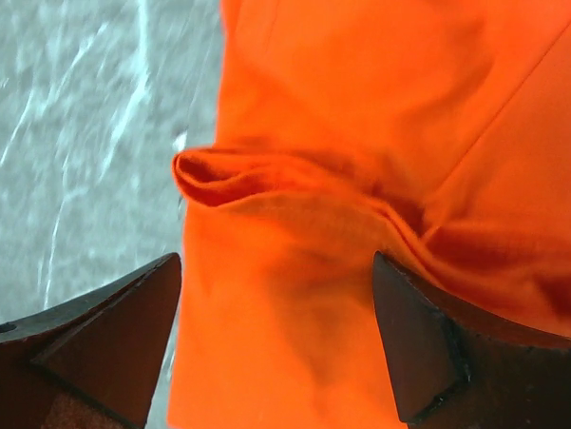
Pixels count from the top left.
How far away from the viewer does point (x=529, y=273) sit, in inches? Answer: 5.1 inches
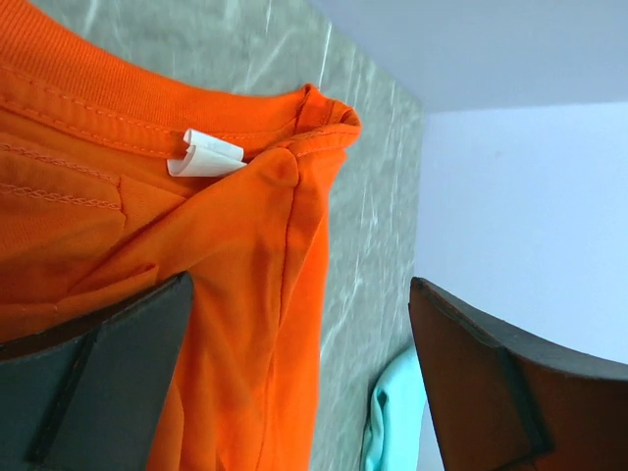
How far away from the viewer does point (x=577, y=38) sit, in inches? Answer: 11.4 inches
